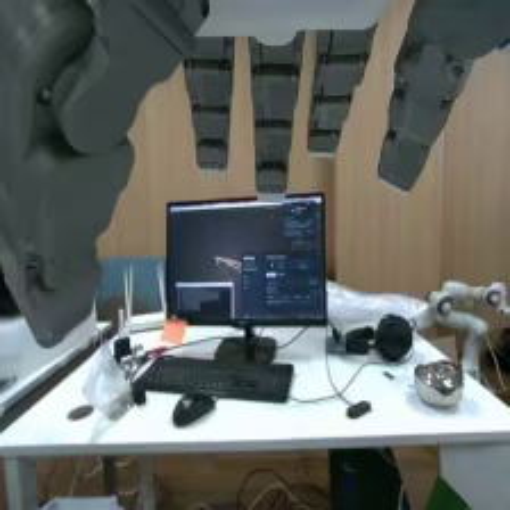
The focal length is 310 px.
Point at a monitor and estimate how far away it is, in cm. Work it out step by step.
Position in the image: (242, 262)
Endpoints: (166, 280), (323, 277)
Size in the image = √((323 - 166)² + (280 - 277)²) = 157 px
Actual size ≈ 53.8 cm
Depth = focal length × actual size / size in the image = 310 × 53.8 / 157 = 106.2 cm
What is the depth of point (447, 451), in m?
0.711
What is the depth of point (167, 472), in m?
1.768
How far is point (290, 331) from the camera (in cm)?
122.7
